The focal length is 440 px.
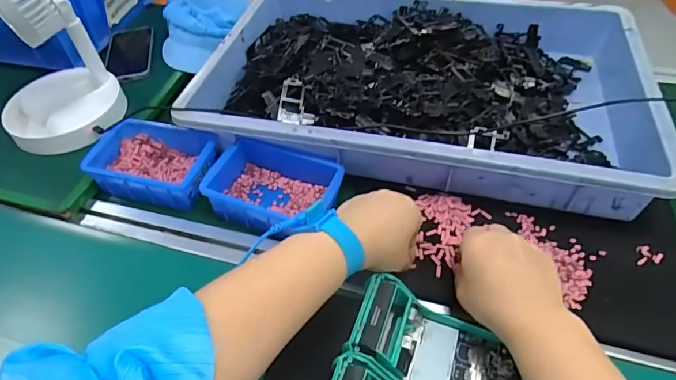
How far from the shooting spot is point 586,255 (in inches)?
18.60

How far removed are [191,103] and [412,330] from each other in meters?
0.37

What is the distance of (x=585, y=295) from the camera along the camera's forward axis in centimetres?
44.3

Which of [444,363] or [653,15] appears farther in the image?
[653,15]

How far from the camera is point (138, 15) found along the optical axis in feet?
2.54

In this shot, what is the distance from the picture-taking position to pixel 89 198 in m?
0.53

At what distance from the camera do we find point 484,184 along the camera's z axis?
50.6 cm

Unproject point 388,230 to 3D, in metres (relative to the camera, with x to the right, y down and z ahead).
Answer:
(0.045, 0.036, 0.404)

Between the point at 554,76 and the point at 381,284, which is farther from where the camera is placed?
the point at 554,76

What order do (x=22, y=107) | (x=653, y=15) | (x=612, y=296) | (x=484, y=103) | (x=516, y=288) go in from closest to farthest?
(x=516, y=288)
(x=612, y=296)
(x=484, y=103)
(x=22, y=107)
(x=653, y=15)

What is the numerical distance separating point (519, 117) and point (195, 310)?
46.5 cm

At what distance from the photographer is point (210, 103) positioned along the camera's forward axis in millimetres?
584

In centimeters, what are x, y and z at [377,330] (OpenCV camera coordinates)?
(3.1, 11.1, 35.6)

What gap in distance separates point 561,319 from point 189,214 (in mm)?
405

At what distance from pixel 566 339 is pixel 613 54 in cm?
50.8

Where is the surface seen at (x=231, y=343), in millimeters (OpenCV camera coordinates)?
(-65, 93, 265)

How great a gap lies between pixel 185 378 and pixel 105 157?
402mm

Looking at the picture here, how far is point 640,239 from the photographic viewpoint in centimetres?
48.4

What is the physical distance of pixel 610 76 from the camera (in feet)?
2.12

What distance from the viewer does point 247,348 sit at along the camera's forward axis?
27.6 centimetres

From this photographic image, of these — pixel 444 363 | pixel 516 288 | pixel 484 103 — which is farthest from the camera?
pixel 484 103

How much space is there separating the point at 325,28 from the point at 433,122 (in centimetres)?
28.7

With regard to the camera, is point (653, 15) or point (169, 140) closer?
point (169, 140)
